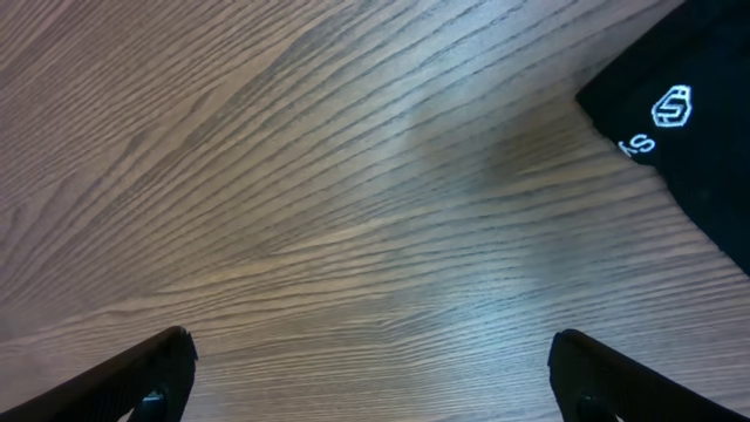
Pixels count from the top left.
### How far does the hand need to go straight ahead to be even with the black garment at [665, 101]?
9.9 centimetres

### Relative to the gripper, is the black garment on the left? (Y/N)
N

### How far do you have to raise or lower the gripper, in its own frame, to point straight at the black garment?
Up: 4.6 centimetres

